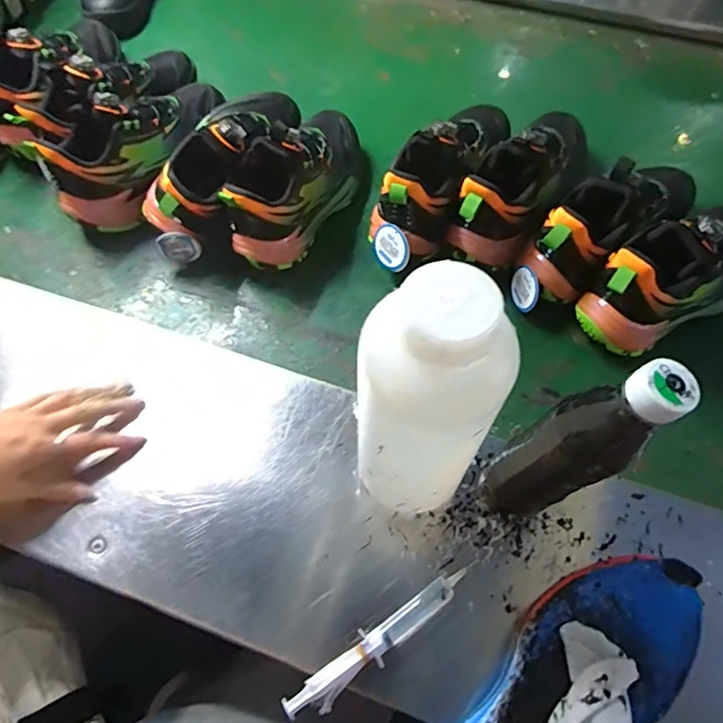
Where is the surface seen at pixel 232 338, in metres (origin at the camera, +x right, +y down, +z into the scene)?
(-0.141, -0.025, 0.575)

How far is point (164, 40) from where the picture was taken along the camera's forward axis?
0.837 meters

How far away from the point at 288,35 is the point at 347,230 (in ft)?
1.397

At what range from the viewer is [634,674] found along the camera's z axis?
358mm

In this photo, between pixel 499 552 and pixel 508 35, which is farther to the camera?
pixel 508 35

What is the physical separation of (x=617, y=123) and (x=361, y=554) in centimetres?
72.3

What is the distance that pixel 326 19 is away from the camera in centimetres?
88.2

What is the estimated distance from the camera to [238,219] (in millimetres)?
587

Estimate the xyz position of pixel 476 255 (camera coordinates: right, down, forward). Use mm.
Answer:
(131, -121, 601)

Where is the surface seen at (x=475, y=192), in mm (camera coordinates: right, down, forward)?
(116, -171, 534)

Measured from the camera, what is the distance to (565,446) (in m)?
0.355

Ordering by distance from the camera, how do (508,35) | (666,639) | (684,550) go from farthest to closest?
(508,35), (684,550), (666,639)

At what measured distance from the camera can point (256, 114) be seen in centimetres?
63.7

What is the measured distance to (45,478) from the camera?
0.448 m

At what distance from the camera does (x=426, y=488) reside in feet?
1.297

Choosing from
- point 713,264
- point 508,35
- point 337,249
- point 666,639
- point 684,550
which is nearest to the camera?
point 666,639

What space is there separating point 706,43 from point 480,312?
91.0 cm

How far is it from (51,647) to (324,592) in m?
0.277

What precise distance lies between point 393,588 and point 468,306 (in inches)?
10.63

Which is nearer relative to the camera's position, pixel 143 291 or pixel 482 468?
pixel 482 468

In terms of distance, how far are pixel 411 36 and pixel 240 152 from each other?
468mm

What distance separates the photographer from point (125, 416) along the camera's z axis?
1.640ft

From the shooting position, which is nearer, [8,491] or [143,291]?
[8,491]
